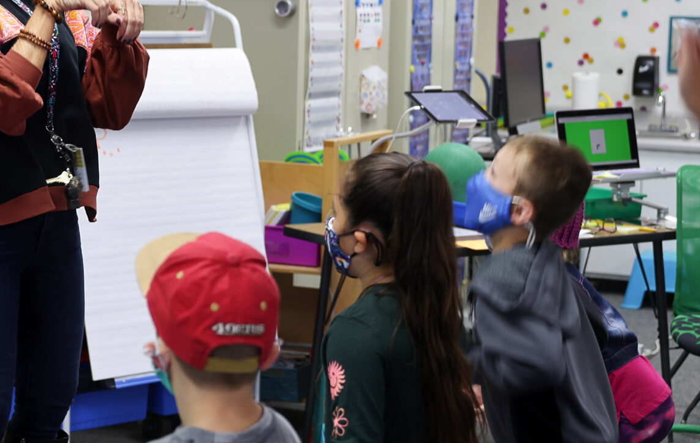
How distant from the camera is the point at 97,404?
4.22 metres

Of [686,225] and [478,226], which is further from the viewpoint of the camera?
[686,225]

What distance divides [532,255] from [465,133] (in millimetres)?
3862

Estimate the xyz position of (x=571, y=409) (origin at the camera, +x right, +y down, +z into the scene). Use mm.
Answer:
(349, 296, 2175)

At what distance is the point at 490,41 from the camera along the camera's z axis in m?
7.87

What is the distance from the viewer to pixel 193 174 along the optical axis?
4.06m

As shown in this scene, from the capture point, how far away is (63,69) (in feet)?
8.37

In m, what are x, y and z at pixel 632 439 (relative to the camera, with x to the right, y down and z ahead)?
(0.56, 0.43, 2.75)

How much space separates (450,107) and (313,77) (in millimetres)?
511

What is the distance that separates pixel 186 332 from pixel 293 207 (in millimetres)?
2923

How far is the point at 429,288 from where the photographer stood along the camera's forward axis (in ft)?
6.65

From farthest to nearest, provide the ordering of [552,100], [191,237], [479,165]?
[552,100]
[479,165]
[191,237]

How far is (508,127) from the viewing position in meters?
5.93

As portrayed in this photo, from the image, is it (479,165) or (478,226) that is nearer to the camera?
(478,226)

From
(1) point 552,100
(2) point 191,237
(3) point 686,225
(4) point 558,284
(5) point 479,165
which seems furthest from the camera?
(1) point 552,100

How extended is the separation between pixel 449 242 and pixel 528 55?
418cm

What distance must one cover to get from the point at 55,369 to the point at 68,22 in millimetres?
666

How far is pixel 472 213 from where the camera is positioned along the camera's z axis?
235 cm

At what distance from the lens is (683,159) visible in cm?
722

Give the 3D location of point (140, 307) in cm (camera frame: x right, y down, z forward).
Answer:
(-61, 25, 400)

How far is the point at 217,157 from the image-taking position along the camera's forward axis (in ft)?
13.5

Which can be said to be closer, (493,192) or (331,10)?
(493,192)

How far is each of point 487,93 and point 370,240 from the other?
5.55 metres
